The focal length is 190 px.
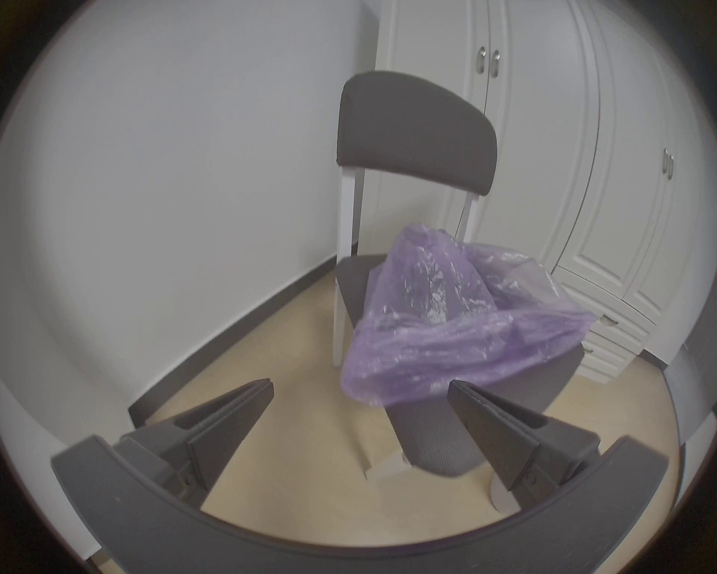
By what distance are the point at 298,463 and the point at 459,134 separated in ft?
2.823

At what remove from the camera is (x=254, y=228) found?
0.606 metres

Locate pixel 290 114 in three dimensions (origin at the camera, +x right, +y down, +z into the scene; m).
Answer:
(-0.241, -0.621, 0.523)

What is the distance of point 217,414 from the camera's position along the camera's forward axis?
2.04 inches

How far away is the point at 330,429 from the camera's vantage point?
47.1 centimetres

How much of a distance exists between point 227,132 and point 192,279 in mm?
433

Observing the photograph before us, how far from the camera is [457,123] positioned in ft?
0.961

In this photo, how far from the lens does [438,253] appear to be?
0.219 m

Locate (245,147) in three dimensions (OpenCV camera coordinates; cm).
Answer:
(-34.0, -42.6, 45.3)

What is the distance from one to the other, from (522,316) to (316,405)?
57.8 cm

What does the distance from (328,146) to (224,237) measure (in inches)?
24.28

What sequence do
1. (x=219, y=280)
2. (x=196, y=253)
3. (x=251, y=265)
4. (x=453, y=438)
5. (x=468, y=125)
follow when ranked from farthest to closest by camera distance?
(x=251, y=265), (x=219, y=280), (x=196, y=253), (x=468, y=125), (x=453, y=438)

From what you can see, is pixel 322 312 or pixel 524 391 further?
pixel 322 312

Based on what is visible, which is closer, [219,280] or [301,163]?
[219,280]

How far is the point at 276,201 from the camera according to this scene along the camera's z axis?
64.8 cm

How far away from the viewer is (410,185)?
64.8cm

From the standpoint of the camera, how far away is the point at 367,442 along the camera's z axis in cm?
44.9

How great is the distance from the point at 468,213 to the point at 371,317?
1.478 feet

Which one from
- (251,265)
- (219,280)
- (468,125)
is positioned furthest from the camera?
(251,265)

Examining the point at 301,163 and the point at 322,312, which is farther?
the point at 322,312

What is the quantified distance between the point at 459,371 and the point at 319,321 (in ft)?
2.406

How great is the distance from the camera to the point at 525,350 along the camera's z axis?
0.479 feet

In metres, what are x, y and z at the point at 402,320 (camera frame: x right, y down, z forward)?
(0.036, 0.026, 0.152)
